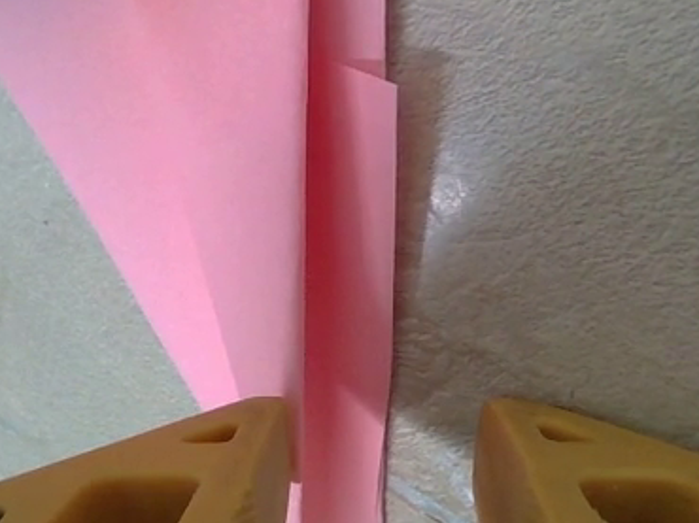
Operator: For alignment with the paper at <346, 278>, how should the TCP move across and up or down in its own frame? Reply in plain English.
Robot: Needs 0.006 m to the left and 0.016 m up to point at the paper at <346, 278>.
Operator: How far must you still advance to be level with the paper at <346, 278>? Tell me briefly.
Robot: 0.010 m.
